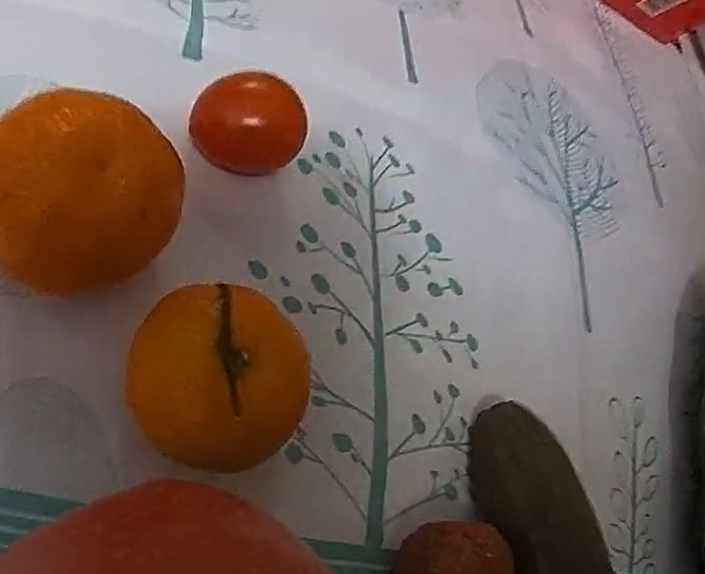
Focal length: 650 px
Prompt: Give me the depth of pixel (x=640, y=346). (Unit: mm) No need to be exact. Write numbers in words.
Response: Two hundred sixty-nine millimetres

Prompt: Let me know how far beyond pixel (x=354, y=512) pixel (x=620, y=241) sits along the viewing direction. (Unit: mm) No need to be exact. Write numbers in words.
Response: One hundred twenty-two millimetres

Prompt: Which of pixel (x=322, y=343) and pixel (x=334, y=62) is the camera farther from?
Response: Pixel (x=334, y=62)

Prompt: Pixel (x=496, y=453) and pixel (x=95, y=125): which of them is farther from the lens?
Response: Pixel (x=496, y=453)

